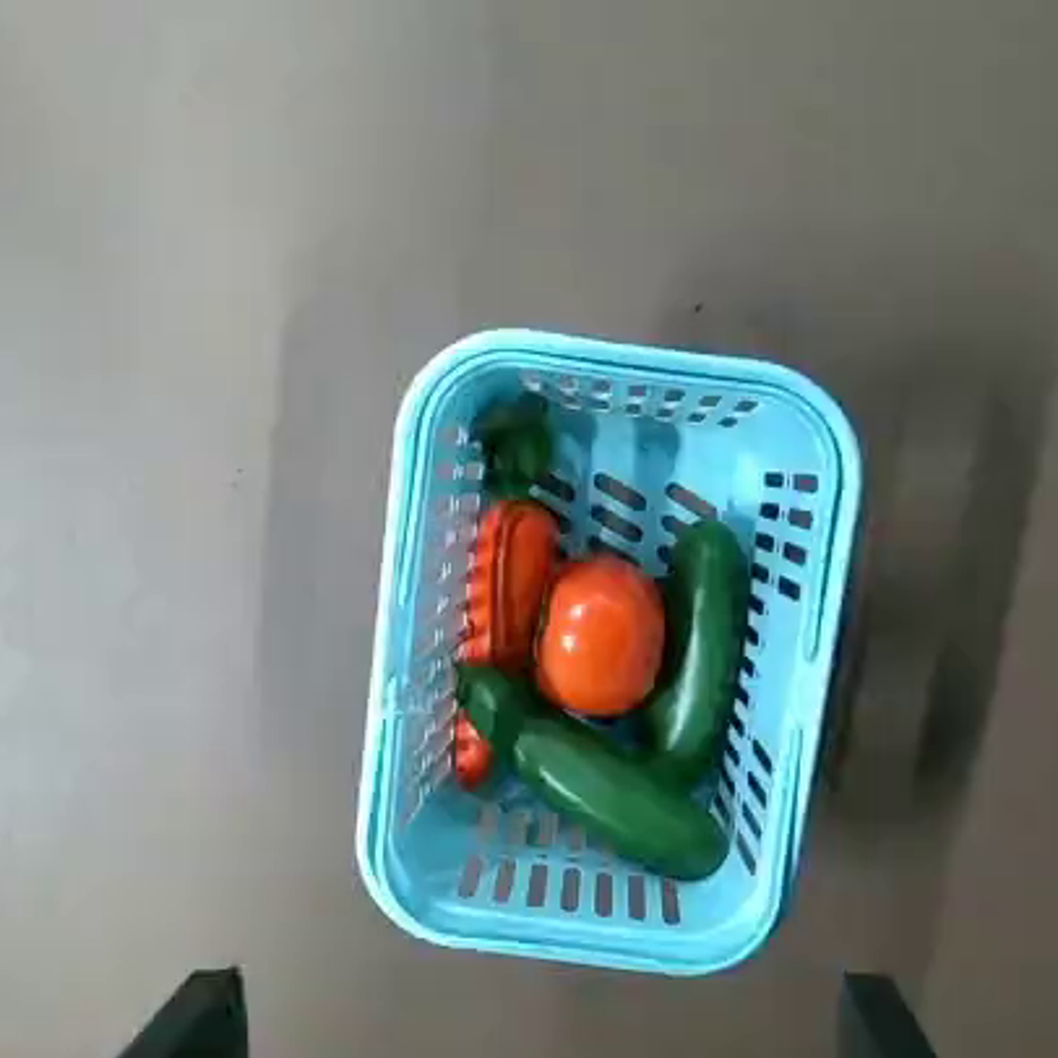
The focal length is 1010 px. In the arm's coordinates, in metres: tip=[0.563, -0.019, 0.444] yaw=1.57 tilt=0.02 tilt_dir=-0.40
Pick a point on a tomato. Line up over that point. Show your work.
Tomato: pixel (603, 639)
Where the gripper would land: (597, 640)
Offset right in the picture: about 0.003 m
Offset up in the picture: about 0.000 m
Picture right, in the arm's axes = (cos(yaw), sin(yaw)) = (cos(1.57), sin(1.57)) = (0.001, 1.000)
Picture up, in the arm's axes = (-sin(yaw), cos(yaw)) = (-1.000, 0.001)
Move = offset right * picture right + offset up * picture up = 0.003 * (0.001, 1.000) + 0.000 * (-1.000, 0.001) = (0.000, 0.003) m
New position = tip + move = (0.563, -0.019) + (0.000, 0.003) = (0.563, -0.016) m
Distance to move = sqrt(0.000^2 + 0.003^2) = 0.003 m
Lined up before the move (within 0.02 m)? 0.003 < 0.02, so yes
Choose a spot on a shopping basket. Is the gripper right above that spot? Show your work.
Shopping basket: pixel (608, 926)
Where the gripper would land: (597, 640)
Offset right in the picture: about 0.005 m
Offset up in the picture: about -0.126 m
Picture right, in the arm's axes = (cos(yaw), sin(yaw)) = (cos(1.57), sin(1.57)) = (0.001, 1.000)
Picture up, in the arm's axes = (-sin(yaw), cos(yaw)) = (-1.000, 0.001)
Move = offset right * picture right + offset up * picture up = 0.005 * (0.001, 1.000) + (-0.126) * (-1.000, 0.001) = (0.126, 0.005) m
New position = tip + move = (0.563, -0.019) + (0.126, 0.005) = (0.689, -0.014) m
Distance to move = sqrt(0.126^2 + 0.005^2) = 0.126 m
Lined up (within 0.02 m)? 0.126 >= 0.02, so no
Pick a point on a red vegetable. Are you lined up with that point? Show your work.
Red vegetable: pixel (504, 590)
Where the gripper would land: (597, 640)
Offset right in the picture: about -0.050 m
Offset up in the picture: about 0.023 m
Picture right, in the arm's axes = (cos(yaw), sin(yaw)) = (cos(1.57), sin(1.57)) = (0.001, 1.000)
Picture up, in the arm's axes = (-sin(yaw), cos(yaw)) = (-1.000, 0.001)
Move = offset right * picture right + offset up * picture up = -0.050 * (0.001, 1.000) + 0.023 * (-1.000, 0.001) = (-0.023, -0.050) m
New position = tip + move = (0.563, -0.019) + (-0.023, -0.050) = (0.540, -0.069) m
Distance to move = sqrt((-0.023)^2 + (-0.050)^2) = 0.055 m
Lined up (within 0.02 m)? 0.055 >= 0.02, so no
